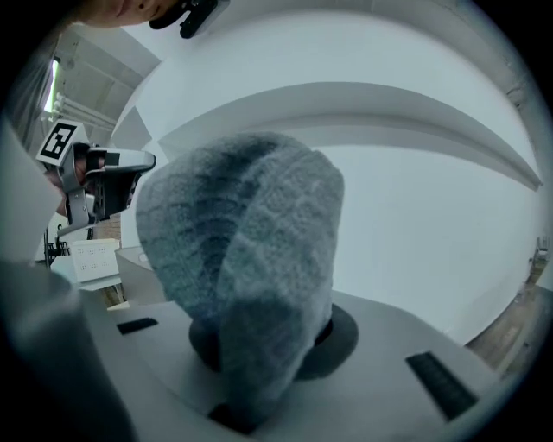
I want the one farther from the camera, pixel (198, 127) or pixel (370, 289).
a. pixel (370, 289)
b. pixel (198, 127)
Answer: b
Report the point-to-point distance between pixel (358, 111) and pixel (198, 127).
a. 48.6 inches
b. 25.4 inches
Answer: b
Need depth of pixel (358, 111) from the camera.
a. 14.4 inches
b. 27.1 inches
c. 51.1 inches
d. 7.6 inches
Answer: a
